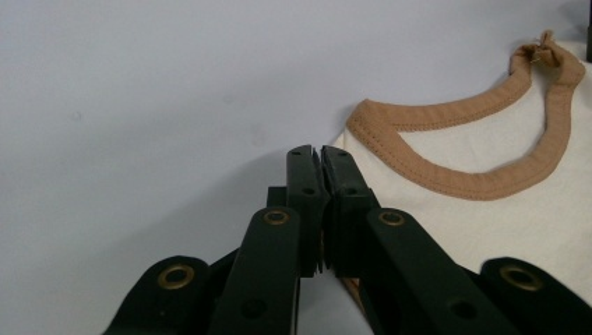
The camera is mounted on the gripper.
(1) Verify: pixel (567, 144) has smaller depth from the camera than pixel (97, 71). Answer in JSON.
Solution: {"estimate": false}
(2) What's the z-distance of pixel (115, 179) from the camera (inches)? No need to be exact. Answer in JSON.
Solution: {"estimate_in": 4}
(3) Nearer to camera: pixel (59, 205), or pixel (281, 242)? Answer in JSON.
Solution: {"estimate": "pixel (281, 242)"}
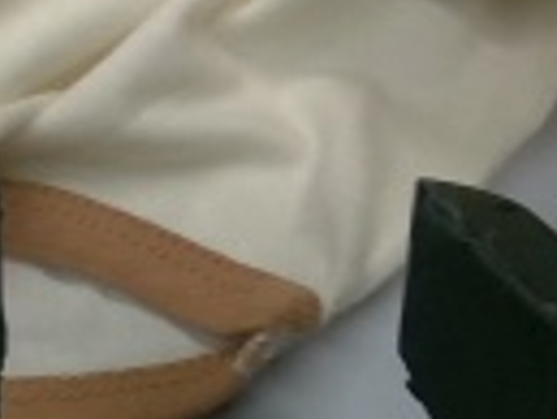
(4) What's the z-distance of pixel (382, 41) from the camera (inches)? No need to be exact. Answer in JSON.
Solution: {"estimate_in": 6}
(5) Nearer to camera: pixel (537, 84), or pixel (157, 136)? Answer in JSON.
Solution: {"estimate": "pixel (157, 136)"}
